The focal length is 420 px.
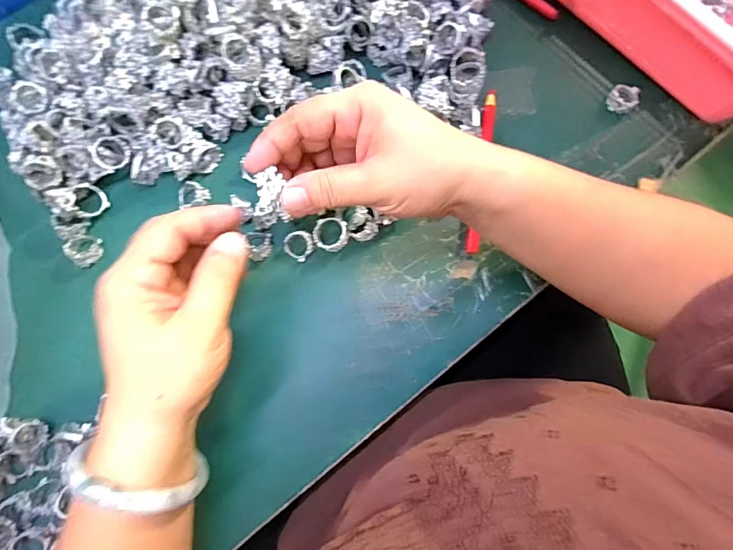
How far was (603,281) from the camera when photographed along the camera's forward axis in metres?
0.259

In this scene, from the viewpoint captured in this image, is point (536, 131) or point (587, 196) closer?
point (587, 196)

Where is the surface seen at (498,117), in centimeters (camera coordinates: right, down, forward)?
(11.0, -13.1, 35.1)

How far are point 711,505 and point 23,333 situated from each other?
1.378 feet

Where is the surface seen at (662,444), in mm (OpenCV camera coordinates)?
(138, 79, 194)

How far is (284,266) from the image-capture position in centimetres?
32.7

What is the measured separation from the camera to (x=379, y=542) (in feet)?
0.760

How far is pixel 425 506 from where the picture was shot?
0.794 feet

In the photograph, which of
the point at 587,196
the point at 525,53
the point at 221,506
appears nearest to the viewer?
the point at 587,196

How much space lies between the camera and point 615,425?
21.6 cm

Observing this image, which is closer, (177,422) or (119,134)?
(177,422)

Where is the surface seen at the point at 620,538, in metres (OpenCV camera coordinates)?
(0.100, 0.104, 0.165)

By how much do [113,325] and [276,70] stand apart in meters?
0.226

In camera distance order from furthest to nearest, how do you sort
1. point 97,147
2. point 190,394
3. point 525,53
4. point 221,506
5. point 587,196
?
point 525,53 → point 97,147 → point 221,506 → point 587,196 → point 190,394

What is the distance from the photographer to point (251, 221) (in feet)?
1.074

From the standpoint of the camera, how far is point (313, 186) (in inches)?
8.76

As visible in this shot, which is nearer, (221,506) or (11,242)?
(221,506)

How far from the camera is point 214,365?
21.0 cm

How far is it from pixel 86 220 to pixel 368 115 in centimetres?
25.2

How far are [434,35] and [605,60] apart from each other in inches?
6.02

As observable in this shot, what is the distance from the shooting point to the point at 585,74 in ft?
1.174

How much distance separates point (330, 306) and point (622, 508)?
0.695 feet

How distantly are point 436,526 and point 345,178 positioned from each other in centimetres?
19.3
